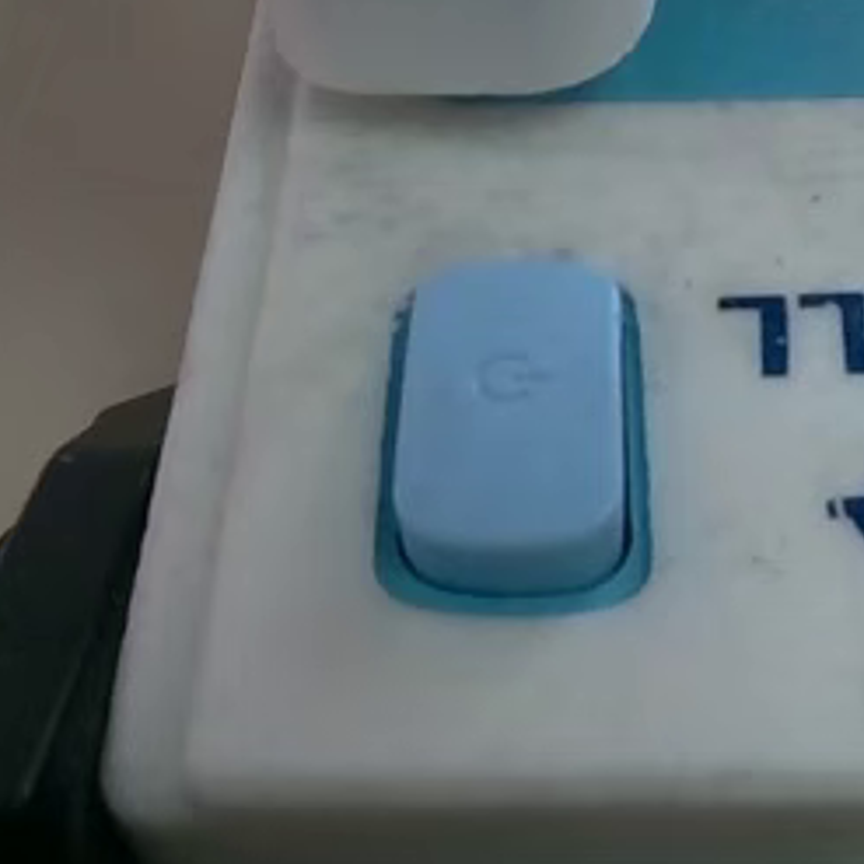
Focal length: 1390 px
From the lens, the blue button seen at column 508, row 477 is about 6.4 cm away.
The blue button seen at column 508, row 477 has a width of 1.1 cm.
